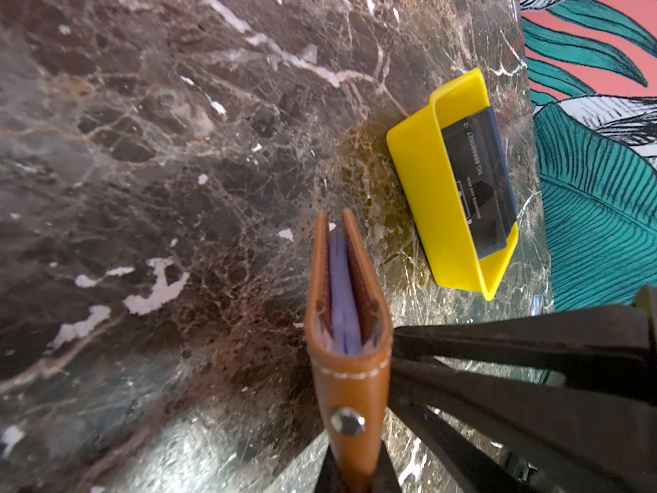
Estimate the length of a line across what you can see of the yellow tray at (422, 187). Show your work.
True size: about 11.8 cm
Opposite edges: (432, 94), (476, 291)
Size in pixels = sqrt((476 - 432)^2 + (291 - 94)^2) = 202 px
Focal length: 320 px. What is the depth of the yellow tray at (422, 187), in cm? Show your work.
Depth = focal length * true size / size in pixels = 320 * 11.8 / 202 = 18.7 cm
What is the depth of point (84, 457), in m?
0.094
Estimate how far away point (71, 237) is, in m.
0.094
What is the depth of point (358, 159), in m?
0.188
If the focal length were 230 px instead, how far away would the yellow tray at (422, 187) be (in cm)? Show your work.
Depth = focal length * true size / size in pixels = 230 * 11.8 / 202 = 13.4 cm
